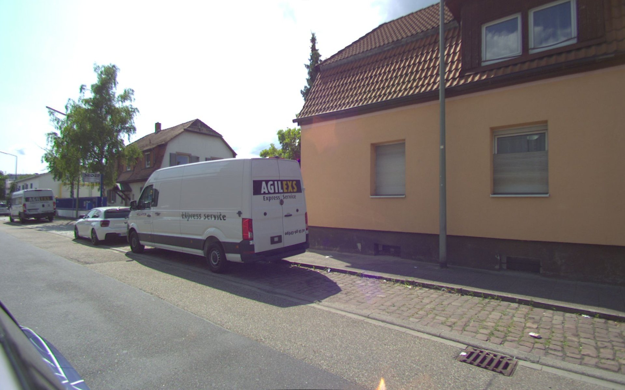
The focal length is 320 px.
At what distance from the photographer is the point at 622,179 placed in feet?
18.6

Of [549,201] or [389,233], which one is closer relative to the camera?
[549,201]

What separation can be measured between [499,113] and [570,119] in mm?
1227

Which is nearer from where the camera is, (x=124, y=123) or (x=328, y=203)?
(x=328, y=203)

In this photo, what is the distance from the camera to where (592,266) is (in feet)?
19.4

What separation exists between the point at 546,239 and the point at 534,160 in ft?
5.20

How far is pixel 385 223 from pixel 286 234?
2.83 metres

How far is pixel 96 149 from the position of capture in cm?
2561

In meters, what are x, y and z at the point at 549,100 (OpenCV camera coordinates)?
(4.75, -1.78, 6.37)

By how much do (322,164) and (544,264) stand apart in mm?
6020

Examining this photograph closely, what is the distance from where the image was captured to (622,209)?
566 cm

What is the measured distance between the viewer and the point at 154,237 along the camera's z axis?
30.3ft

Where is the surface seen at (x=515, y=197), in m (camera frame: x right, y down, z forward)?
(4.29, 0.08, 6.70)

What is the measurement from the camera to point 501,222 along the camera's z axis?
6.83 meters

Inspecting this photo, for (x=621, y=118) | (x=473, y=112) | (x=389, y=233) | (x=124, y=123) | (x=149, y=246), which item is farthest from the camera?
(x=124, y=123)

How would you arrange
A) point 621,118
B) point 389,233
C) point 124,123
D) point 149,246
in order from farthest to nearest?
point 124,123 > point 149,246 > point 389,233 > point 621,118

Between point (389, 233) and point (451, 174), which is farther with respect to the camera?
point (389, 233)

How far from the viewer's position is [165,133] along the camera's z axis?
35.4m

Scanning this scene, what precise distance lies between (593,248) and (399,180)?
4.12 meters

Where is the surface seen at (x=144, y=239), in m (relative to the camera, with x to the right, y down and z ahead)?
(-4.89, 1.33, 9.71)

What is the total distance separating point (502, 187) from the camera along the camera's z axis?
709 cm

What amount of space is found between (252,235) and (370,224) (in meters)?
3.65

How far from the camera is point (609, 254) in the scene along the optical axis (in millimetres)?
5781
